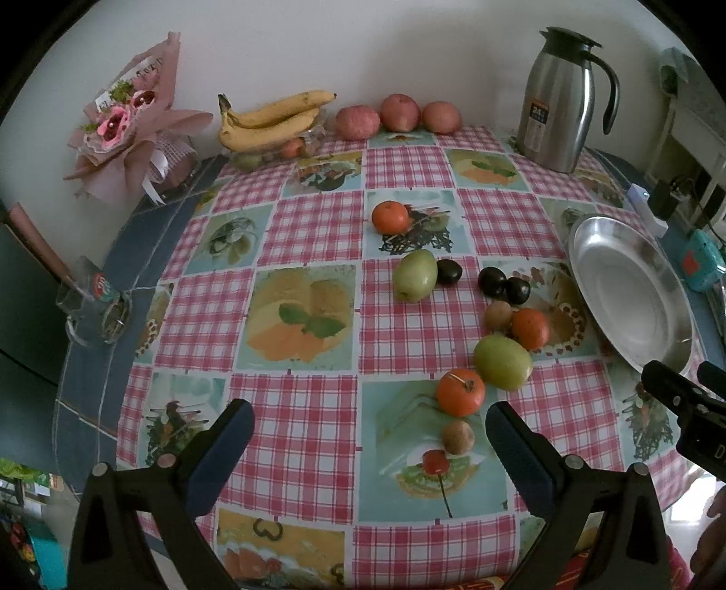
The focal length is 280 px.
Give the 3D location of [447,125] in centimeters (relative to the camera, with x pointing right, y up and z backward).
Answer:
(14.4, 34.9, -40.0)

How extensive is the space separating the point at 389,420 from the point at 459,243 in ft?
0.66

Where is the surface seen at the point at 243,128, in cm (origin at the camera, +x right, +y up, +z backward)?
(-22.2, 34.1, -37.5)

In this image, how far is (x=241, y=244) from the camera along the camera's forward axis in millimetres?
324

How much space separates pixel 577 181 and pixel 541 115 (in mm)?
132

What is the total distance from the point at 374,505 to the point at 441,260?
0.730ft

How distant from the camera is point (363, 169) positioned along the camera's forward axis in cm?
37.1

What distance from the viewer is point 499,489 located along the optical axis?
0.17m

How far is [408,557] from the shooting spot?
14.7 cm

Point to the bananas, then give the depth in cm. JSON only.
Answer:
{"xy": [267, 120], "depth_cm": 37.6}

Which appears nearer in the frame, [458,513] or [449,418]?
[458,513]

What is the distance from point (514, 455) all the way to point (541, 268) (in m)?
0.25

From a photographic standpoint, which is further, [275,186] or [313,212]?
[275,186]

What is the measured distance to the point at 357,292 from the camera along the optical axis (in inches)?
10.65

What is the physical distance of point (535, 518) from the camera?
0.480 feet

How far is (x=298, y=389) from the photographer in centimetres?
22.9

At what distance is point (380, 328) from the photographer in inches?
9.81

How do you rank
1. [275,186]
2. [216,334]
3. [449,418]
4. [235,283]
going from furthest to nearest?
[275,186] > [235,283] > [216,334] > [449,418]
